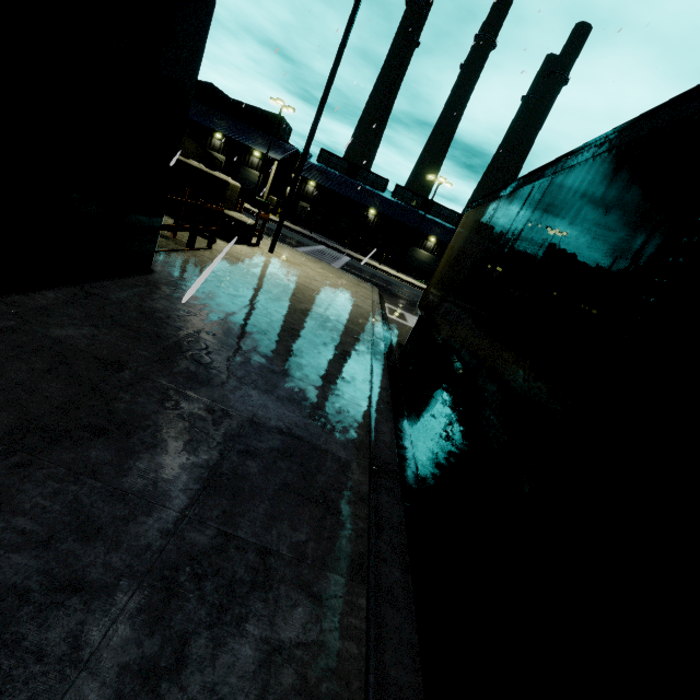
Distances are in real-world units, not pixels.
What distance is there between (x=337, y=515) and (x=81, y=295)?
3.97m

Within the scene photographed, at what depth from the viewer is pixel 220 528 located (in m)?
2.23

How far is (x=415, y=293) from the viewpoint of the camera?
26.8 meters

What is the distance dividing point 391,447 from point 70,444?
9.46 ft

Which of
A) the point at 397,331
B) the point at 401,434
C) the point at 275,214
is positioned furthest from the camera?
the point at 275,214

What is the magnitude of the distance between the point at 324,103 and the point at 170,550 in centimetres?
1357

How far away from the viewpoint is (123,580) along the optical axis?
1757 millimetres

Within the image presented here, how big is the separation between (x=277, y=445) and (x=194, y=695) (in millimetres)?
1816

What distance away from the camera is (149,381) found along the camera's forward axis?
3279 millimetres

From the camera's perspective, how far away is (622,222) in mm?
2525

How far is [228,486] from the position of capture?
8.39 feet

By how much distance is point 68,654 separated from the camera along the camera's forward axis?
144 cm

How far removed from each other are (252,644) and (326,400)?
2.79 metres

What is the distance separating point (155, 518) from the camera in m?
2.11

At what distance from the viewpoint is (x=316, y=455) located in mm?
3316

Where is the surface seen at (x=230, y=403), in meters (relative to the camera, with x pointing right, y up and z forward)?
(-1.20, -0.53, 3.50)

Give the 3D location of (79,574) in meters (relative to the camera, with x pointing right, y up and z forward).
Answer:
(-1.32, -1.09, 1.70)

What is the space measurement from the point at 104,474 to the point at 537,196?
5261 mm

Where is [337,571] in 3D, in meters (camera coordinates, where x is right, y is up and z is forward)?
(-0.08, -1.46, 2.30)

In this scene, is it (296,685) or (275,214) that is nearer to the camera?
(296,685)

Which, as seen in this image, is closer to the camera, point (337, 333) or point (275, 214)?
point (337, 333)

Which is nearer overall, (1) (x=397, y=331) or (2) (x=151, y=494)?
(2) (x=151, y=494)

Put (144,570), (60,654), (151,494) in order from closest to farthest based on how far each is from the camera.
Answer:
(60,654)
(144,570)
(151,494)
